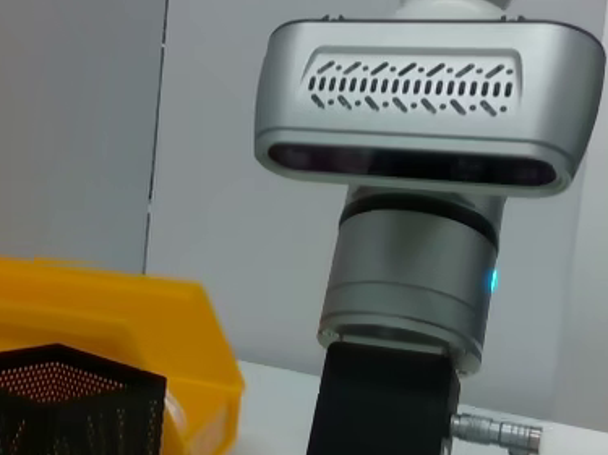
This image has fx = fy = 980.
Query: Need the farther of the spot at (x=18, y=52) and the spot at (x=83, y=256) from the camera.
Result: The spot at (x=83, y=256).
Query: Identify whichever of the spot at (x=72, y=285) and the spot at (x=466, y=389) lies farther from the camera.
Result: The spot at (x=466, y=389).
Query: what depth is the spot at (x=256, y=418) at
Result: 29.6 inches.
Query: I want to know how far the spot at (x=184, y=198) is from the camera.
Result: 38.1 inches.
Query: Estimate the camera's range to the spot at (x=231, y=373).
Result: 24.0 inches.
